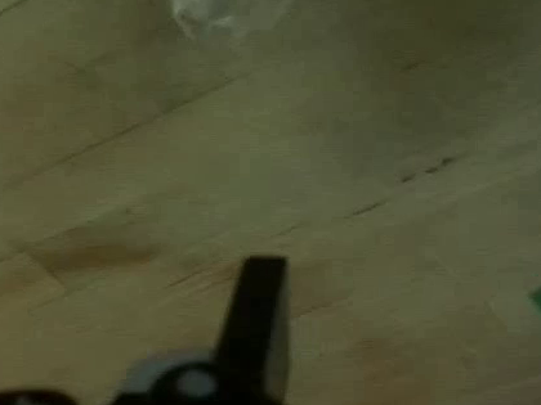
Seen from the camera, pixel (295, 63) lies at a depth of 25.0 centimetres.
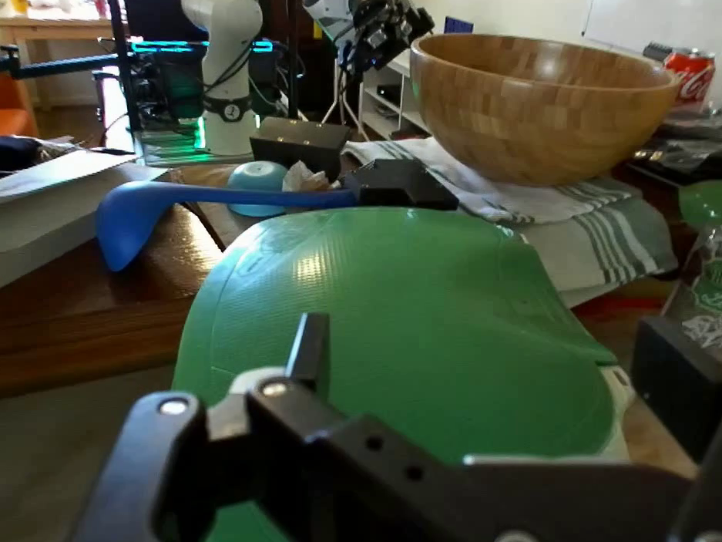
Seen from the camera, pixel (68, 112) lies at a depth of 358.6 centimetres.
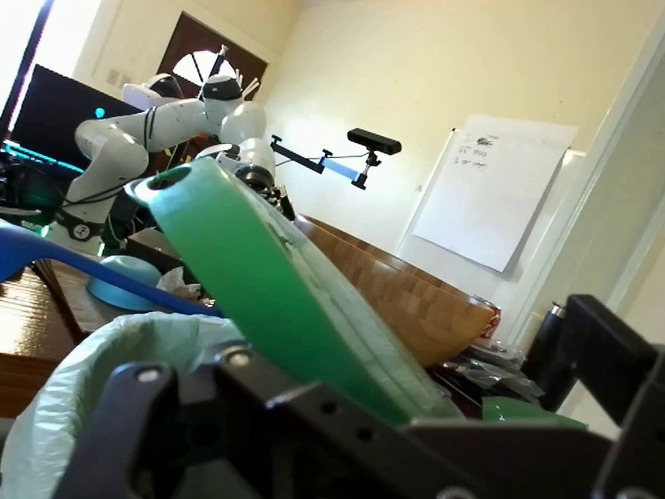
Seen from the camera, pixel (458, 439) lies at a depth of 9.2 centimetres.
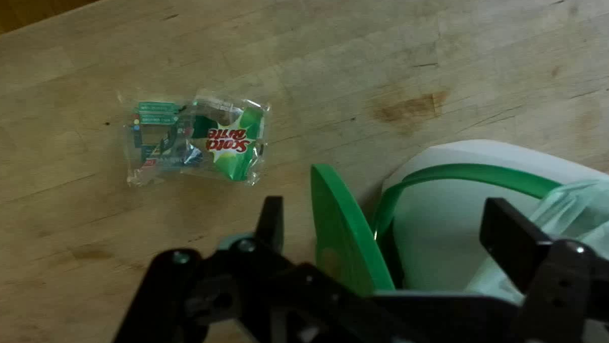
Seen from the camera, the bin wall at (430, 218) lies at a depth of 25.9 centimetres.
